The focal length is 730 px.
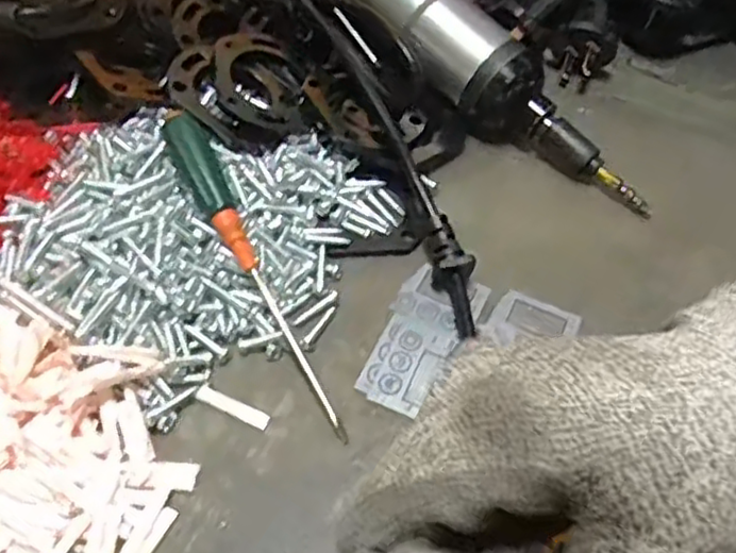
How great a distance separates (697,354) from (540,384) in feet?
0.152

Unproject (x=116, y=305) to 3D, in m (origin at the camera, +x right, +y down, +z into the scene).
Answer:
(-0.096, 0.011, 0.278)

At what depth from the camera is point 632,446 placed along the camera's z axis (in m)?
0.170

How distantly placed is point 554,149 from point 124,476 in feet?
0.761

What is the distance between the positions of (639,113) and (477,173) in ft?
0.321

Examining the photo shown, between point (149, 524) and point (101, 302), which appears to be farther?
point (101, 302)

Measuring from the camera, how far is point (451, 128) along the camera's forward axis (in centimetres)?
36.0

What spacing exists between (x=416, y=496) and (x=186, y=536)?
0.115 m

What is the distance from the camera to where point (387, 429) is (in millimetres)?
275

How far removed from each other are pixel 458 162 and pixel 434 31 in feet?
0.208

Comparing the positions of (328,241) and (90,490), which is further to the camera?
(328,241)

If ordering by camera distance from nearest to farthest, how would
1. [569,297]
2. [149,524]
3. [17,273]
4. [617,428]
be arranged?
[617,428]
[149,524]
[17,273]
[569,297]

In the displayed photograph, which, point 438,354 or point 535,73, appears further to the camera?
point 535,73

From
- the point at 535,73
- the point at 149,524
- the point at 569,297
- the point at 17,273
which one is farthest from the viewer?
the point at 535,73

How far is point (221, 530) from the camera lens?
0.251m

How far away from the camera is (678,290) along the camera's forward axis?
12.48 inches

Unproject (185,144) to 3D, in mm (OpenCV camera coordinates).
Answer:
(-74, -54, 298)

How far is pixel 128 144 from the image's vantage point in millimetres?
318

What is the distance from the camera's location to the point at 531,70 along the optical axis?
34.1 cm

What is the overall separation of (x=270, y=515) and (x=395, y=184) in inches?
6.22

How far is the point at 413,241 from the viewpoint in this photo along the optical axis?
321 mm

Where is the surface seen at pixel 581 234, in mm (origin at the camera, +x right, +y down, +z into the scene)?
(97, -19, 332)

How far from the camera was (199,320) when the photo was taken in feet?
0.949
